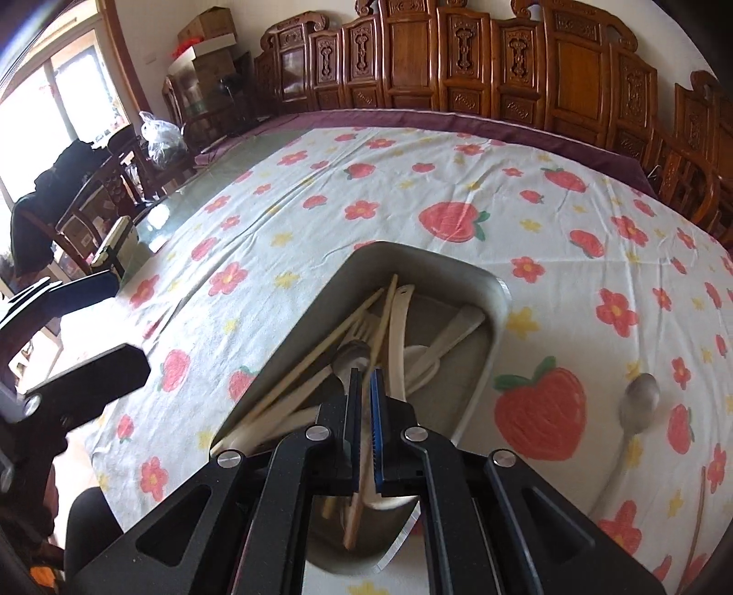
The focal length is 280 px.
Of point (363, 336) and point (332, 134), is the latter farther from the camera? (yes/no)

yes

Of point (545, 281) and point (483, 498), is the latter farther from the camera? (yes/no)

no

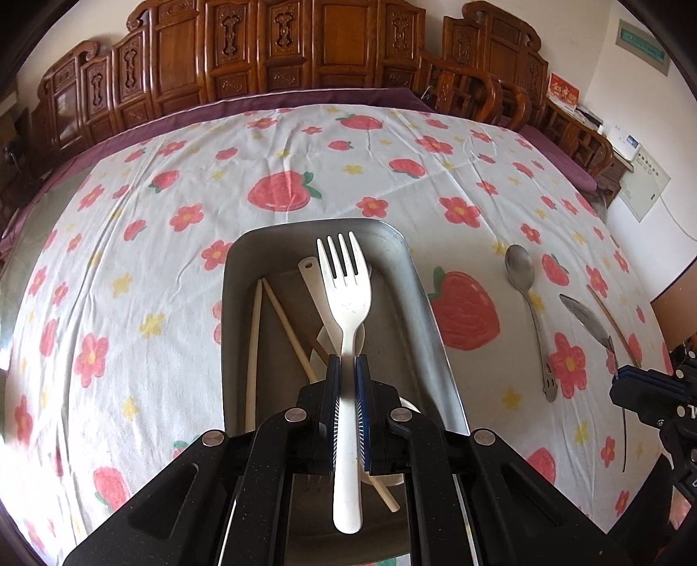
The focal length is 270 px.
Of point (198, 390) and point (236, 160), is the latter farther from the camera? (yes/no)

yes

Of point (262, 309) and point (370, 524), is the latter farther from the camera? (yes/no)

no

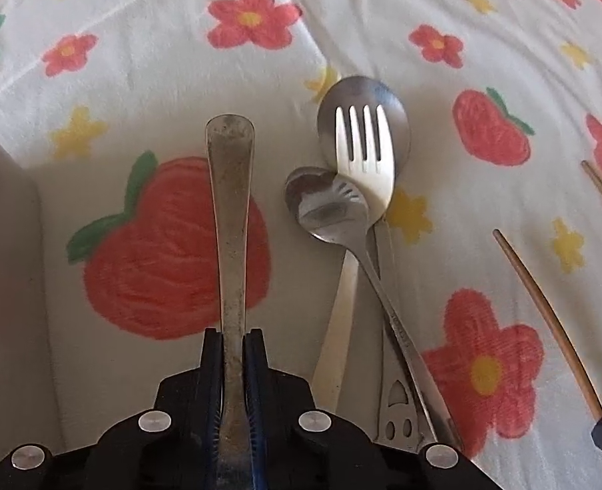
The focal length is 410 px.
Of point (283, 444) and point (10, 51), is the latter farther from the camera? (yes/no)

yes

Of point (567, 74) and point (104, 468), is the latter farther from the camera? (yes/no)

no

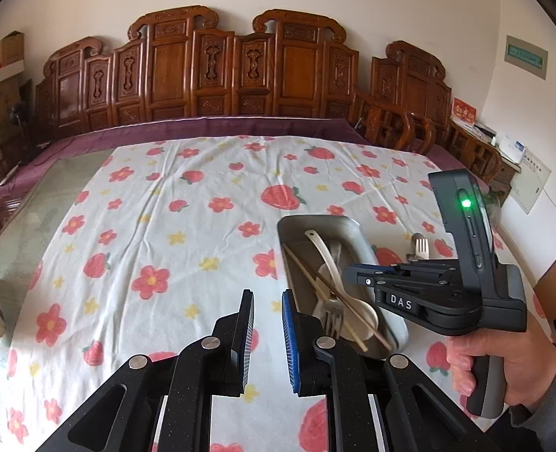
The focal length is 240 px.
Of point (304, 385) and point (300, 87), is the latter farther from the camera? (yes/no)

yes

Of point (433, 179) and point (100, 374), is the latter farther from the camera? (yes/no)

yes

